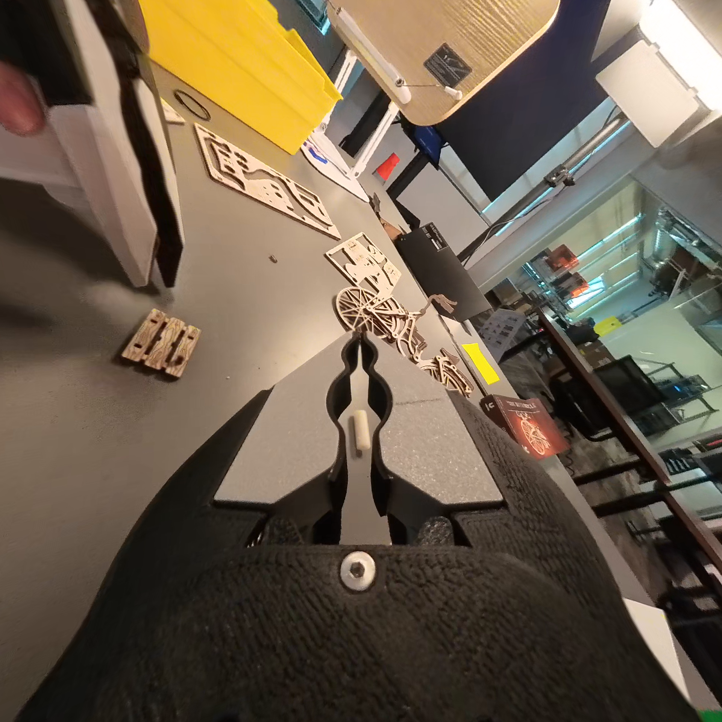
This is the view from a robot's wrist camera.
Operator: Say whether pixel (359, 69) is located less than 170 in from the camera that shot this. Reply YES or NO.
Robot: YES
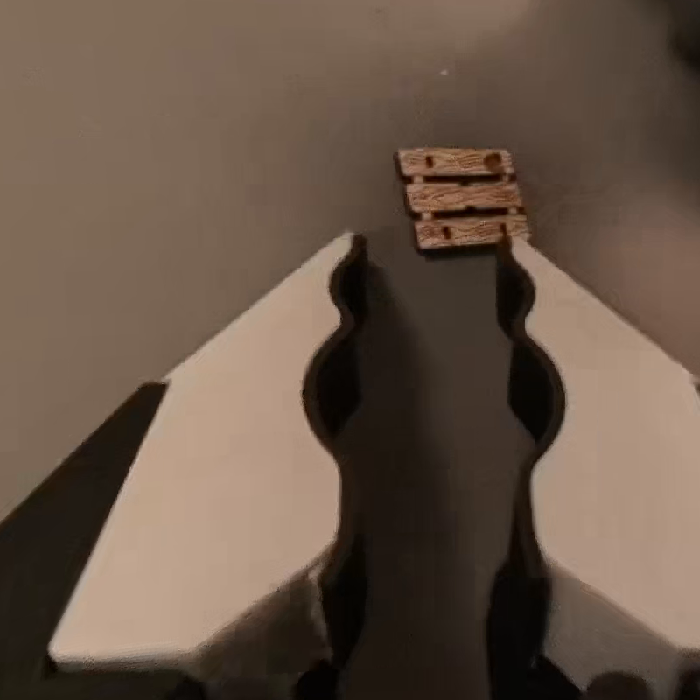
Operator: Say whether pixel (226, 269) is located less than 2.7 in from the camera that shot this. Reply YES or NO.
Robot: NO
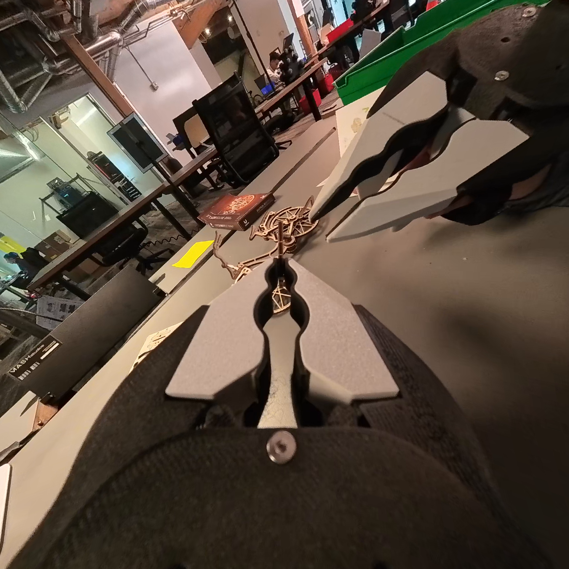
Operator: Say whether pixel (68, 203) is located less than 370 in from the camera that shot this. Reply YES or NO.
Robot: YES
